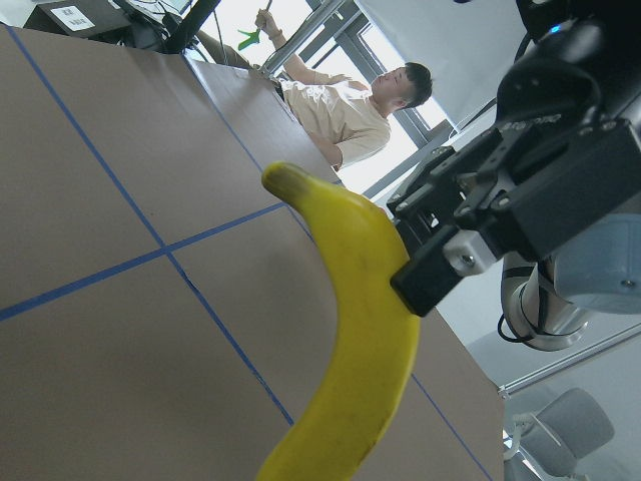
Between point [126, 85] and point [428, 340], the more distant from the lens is point [428, 340].
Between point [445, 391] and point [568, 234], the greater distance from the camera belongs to point [445, 391].
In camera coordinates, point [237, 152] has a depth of 976 millimetres.
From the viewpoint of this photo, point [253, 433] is 587 millimetres away.
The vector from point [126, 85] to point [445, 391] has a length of 929 millimetres.
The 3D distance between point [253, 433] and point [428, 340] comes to 696 millimetres.
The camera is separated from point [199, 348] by 598 millimetres.
